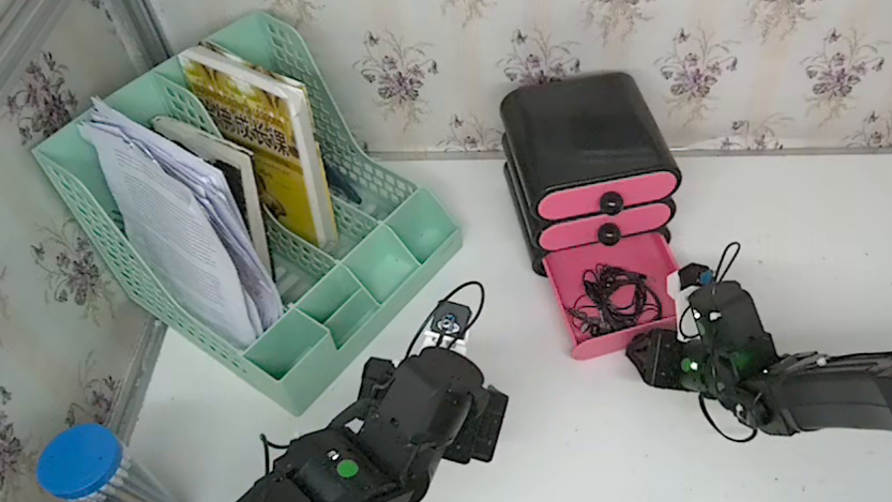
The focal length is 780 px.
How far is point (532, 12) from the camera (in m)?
1.088
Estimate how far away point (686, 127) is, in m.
1.242
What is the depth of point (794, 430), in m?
0.713
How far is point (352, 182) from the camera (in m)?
1.162
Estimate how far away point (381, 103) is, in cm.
119.6
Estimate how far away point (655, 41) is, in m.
1.116
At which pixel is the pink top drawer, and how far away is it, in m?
(607, 197), 0.969 m
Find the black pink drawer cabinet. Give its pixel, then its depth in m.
(588, 162), 0.979 m
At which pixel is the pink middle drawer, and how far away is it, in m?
(608, 229), 1.014 m
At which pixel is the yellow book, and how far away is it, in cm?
(261, 110), 94.1 cm
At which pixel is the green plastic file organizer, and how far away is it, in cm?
(339, 297), 99.1 cm
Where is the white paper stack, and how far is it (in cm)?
(225, 276), 87.6 cm
